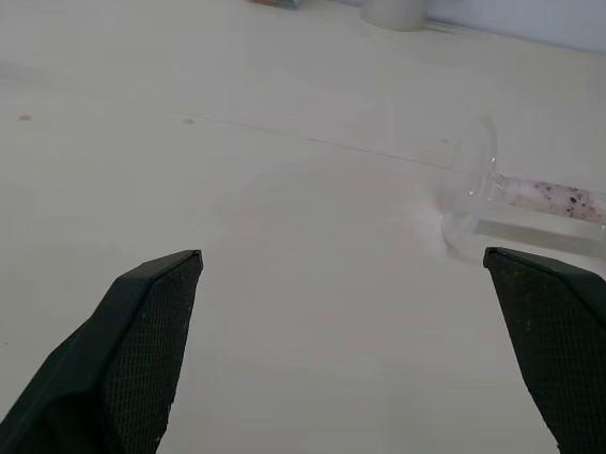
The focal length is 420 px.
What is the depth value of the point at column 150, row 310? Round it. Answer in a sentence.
The camera is 7 centimeters from the point at column 150, row 310.

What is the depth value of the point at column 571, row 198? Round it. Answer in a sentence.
The camera is 23 centimeters from the point at column 571, row 198.

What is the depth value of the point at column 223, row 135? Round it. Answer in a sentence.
The camera is 29 centimeters from the point at column 223, row 135.

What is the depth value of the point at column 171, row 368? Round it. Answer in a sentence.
The camera is 8 centimeters from the point at column 171, row 368.

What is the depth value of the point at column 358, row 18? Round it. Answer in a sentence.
The camera is 54 centimeters from the point at column 358, row 18.

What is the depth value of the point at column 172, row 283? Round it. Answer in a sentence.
The camera is 8 centimeters from the point at column 172, row 283.

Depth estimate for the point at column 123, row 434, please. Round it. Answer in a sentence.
It's roughly 6 centimeters from the lens.

